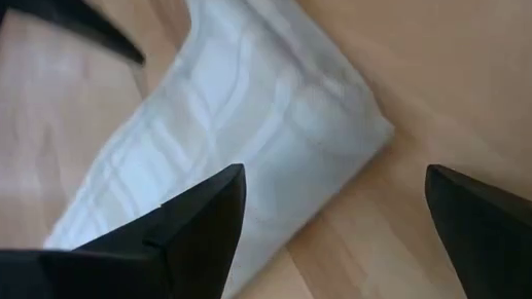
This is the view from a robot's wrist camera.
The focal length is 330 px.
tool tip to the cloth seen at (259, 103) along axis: 4.8 centimeters.
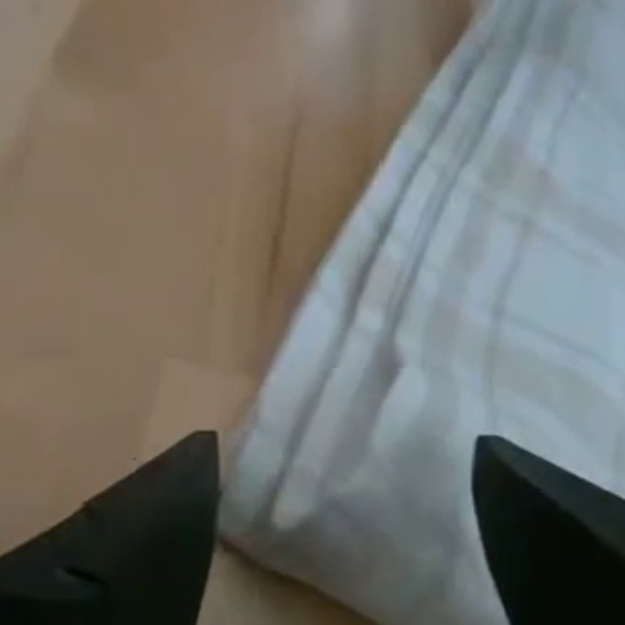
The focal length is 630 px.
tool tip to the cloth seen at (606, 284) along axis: 8.8 centimeters.
